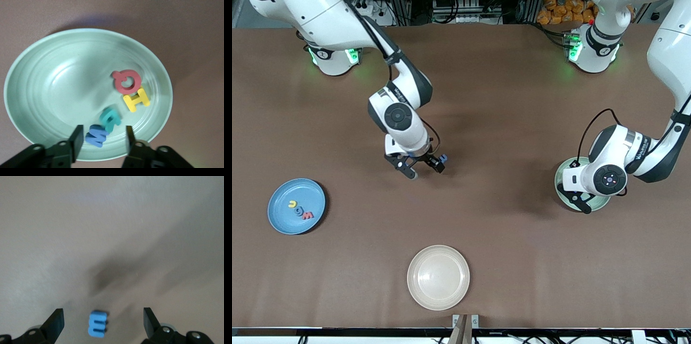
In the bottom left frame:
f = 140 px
How much does the letter near (97, 324) measure along its longest side?
Answer: 3.8 centimetres
How far away does the letter near (97, 324) sit from the point where this was shot?
Answer: 18.9 centimetres
Give your best guess for how wide the letter near (97, 324) is.
Answer: 2.4 centimetres
